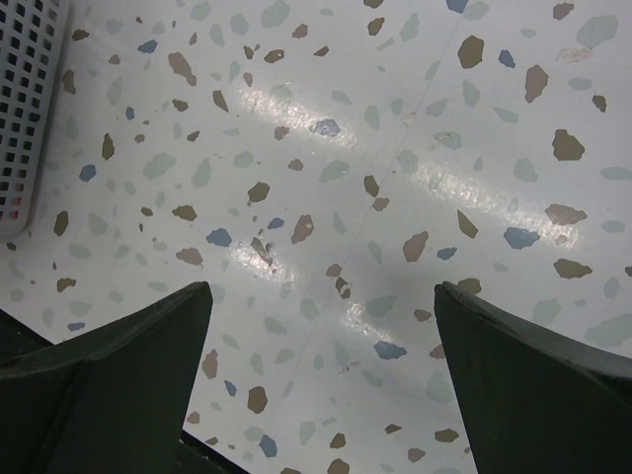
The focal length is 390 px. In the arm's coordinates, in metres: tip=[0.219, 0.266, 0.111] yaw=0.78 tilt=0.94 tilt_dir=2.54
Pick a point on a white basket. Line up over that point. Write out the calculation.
White basket: pixel (32, 24)
Spot straight below the gripper: (360, 277)
Gap right in the image: about -0.214 m
Gap up in the image: about 0.168 m
Image right, in the arm's axes = (cos(yaw), sin(yaw)) = (cos(0.78), sin(0.78)) = (0.711, 0.703)
Image up, in the arm's axes = (-sin(yaw), cos(yaw)) = (-0.703, 0.711)
Move = gap right * image right + gap up * image up = -0.214 * (0.711, 0.703) + 0.168 * (-0.703, 0.711) = (-0.270, -0.031) m
Target = tip + move = (0.219, 0.266) + (-0.270, -0.031) = (-0.051, 0.235) m
Length of the move = sqrt((-0.270)^2 + (-0.031)^2) = 0.272 m
Lined up before the move (within 0.02 m)? 0.272 >= 0.02, so no
